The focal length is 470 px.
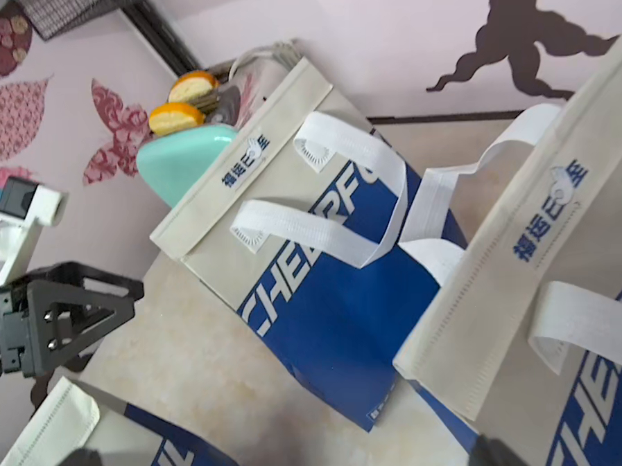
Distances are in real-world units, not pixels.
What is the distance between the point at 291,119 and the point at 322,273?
0.414ft

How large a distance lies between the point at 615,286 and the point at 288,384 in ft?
1.251

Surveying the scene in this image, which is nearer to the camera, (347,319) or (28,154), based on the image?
(347,319)

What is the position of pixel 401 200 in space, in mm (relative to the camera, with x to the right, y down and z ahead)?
(75, -27, 397)

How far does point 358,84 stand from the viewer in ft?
2.407

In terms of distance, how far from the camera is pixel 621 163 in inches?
8.95

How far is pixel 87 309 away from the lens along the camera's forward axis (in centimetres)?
37.9

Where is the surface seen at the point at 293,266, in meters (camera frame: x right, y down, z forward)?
(-0.017, 0.026, 0.399)

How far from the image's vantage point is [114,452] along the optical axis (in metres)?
0.325

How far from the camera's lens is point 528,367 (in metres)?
0.222

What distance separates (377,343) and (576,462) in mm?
223

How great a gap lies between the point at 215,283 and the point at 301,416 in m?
0.217

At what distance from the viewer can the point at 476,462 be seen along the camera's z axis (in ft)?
0.333

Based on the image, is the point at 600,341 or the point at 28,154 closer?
the point at 600,341

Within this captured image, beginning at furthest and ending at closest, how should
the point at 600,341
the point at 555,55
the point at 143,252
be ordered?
the point at 143,252 > the point at 555,55 > the point at 600,341

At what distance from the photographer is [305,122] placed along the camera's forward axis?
1.203ft

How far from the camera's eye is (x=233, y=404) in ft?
1.898

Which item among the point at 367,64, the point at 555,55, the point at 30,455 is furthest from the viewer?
the point at 367,64

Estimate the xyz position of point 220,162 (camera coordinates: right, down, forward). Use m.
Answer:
(-0.075, -0.055, 0.373)

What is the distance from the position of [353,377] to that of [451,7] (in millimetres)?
413

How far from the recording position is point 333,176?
39.5 cm

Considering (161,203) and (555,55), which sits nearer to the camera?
(555,55)
